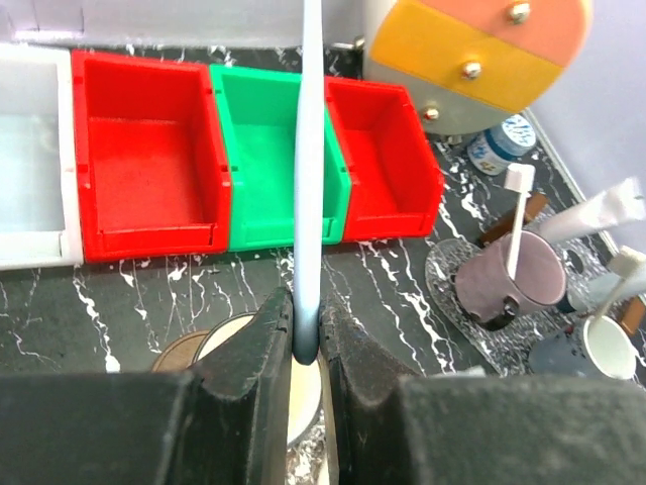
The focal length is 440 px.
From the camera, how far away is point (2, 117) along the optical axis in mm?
397

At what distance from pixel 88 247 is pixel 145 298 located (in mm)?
69

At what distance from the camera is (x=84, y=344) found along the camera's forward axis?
34.8 centimetres

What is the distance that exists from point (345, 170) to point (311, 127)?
0.988 ft

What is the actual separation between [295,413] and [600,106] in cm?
74.1

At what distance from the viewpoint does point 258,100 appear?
473mm

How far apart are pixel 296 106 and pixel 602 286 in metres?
0.410

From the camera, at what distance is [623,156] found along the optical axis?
0.714m

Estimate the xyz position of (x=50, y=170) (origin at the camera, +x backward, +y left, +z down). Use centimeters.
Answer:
(-39.7, 25.3, -6.7)

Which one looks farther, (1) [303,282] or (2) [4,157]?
(2) [4,157]

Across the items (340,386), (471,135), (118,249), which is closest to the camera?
(340,386)

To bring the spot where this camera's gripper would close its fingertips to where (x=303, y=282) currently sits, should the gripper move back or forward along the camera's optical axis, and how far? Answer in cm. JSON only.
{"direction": "back", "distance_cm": 1.9}

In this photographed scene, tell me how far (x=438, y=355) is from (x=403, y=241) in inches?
5.41

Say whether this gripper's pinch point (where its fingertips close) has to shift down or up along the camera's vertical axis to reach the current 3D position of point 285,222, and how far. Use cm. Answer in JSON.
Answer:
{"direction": "up", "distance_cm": 3.8}

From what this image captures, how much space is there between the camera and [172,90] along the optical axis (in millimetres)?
426

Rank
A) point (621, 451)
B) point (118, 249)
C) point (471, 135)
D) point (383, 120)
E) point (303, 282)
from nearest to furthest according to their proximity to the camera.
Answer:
point (621, 451), point (303, 282), point (118, 249), point (383, 120), point (471, 135)

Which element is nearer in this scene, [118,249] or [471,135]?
[118,249]

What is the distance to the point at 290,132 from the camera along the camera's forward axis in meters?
0.524

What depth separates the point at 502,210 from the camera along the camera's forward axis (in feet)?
2.071

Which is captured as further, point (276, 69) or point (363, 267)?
point (276, 69)

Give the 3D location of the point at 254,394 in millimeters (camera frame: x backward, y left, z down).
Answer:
(-62, 10, 22)

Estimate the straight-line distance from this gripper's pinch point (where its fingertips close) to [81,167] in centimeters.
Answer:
26.5

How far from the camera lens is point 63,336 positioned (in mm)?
345

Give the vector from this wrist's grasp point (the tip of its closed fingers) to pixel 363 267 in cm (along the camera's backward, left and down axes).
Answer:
(-34.3, -5.2, 0.9)

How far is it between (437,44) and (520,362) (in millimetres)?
377

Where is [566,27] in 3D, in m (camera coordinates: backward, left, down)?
(-0.467, -0.259, -0.228)

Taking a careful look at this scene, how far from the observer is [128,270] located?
1.274ft
